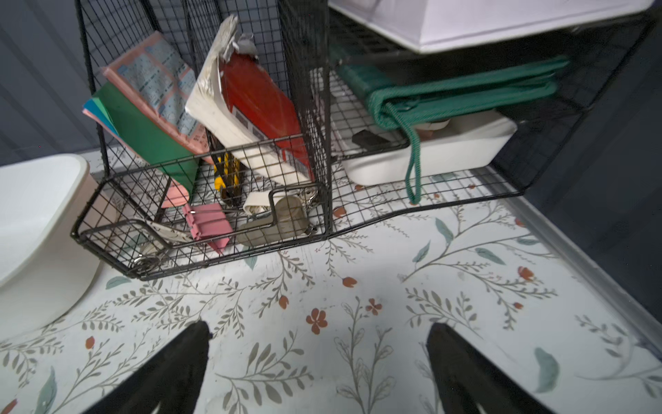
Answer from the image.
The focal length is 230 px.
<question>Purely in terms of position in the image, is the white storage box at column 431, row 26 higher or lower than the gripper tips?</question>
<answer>higher</answer>
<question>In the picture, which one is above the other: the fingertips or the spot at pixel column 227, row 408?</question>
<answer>the fingertips</answer>
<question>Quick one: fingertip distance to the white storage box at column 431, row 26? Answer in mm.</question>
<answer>153</answer>
